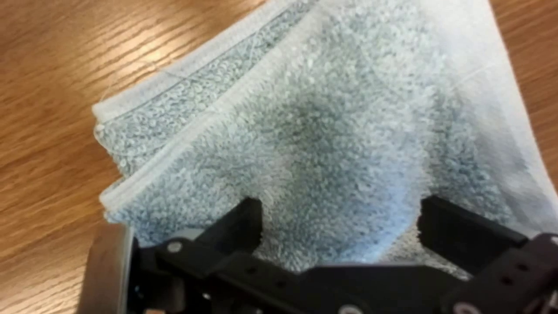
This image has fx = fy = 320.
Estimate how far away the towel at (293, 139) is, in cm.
14.2
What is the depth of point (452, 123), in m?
0.144
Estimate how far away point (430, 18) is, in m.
0.135
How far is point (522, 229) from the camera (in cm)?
14.9
